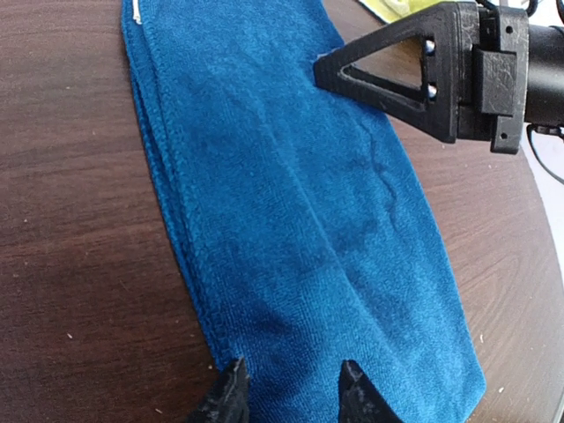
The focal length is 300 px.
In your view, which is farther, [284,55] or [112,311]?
[284,55]

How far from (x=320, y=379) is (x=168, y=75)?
141 mm

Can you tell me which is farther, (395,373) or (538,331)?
(538,331)

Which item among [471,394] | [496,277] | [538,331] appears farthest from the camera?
[538,331]

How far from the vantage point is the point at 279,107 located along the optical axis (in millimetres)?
136

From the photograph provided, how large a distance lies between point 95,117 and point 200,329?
0.313 feet

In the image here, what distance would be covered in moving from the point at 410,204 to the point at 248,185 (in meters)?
0.097

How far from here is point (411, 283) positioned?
144 millimetres

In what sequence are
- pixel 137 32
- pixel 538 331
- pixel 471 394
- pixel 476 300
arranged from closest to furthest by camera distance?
pixel 137 32 < pixel 471 394 < pixel 476 300 < pixel 538 331

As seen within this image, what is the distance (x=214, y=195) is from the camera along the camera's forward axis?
108 millimetres

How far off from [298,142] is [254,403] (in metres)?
0.112

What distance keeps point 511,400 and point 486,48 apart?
29.1 cm

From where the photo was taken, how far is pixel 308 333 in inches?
4.20

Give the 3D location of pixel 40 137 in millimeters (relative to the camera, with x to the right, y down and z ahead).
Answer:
(-99, -33, 87)

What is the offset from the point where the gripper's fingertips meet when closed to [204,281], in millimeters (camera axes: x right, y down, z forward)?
(-31, -31, 7)

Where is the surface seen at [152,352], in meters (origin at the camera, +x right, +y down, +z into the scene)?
(-0.047, 0.046, 0.088)

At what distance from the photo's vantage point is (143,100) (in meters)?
0.108

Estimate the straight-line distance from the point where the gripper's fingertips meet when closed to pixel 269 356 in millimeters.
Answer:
12

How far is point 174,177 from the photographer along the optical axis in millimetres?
105

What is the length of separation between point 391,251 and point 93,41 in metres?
0.186

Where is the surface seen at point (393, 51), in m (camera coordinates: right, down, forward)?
(0.100, -0.164, 0.244)

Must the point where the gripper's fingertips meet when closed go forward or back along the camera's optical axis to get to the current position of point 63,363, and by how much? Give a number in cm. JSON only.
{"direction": "back", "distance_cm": 2.1}

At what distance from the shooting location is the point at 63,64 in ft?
0.318

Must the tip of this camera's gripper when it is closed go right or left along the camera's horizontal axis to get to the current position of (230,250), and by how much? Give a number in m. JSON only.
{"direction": "left", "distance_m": 0.023}

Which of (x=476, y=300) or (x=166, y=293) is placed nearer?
(x=166, y=293)

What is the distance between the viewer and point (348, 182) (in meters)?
0.143

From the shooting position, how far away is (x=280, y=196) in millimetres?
117
